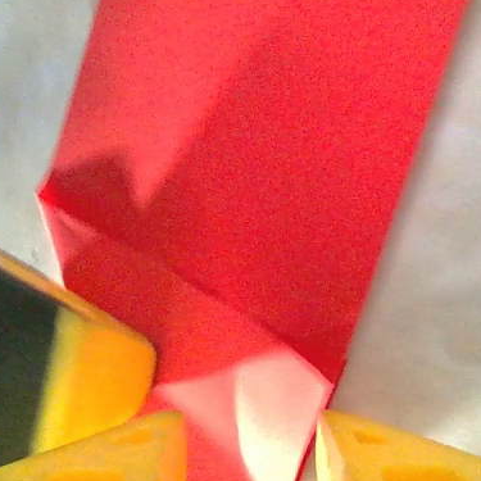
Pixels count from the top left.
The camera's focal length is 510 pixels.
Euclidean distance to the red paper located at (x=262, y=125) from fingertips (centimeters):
6.9
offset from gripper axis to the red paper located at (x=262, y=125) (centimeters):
right: 0.3; up: 4.6
